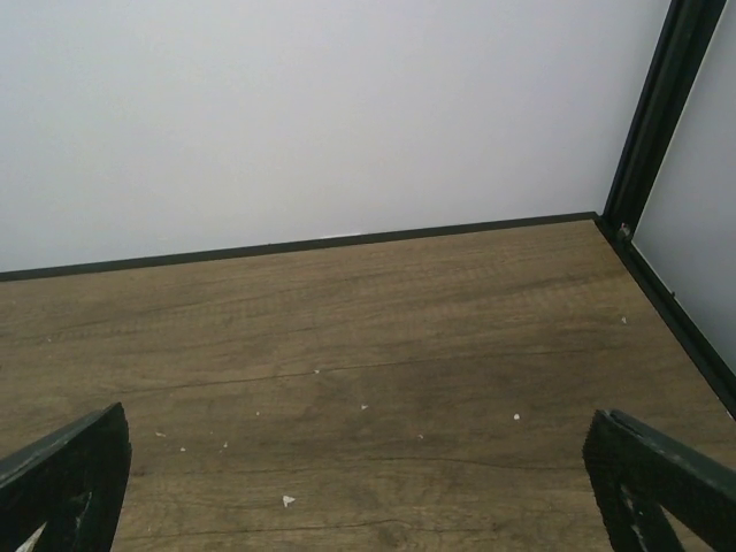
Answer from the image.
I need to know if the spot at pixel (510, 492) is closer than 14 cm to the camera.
no
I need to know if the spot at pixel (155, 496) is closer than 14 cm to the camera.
no
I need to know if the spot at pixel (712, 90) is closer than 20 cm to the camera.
no
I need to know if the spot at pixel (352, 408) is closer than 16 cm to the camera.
no
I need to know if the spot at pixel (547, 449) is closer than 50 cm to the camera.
yes
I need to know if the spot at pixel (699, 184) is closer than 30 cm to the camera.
no
